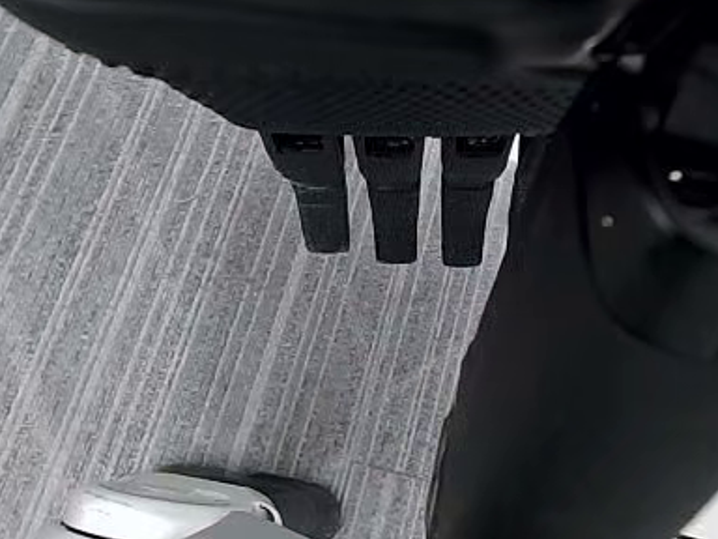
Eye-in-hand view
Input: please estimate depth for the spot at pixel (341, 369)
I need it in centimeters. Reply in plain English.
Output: The range from the camera to the spot at pixel (341, 369) is 62.3 cm.
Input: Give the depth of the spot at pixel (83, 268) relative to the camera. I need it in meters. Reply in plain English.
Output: Looking through the camera, the spot at pixel (83, 268) is about 0.598 m away.
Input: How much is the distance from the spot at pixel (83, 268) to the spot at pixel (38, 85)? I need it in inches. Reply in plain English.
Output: From the spot at pixel (83, 268) to the spot at pixel (38, 85) it is 7.6 in.
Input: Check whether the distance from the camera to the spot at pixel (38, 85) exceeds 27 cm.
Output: yes
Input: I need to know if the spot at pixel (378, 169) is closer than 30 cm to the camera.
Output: yes
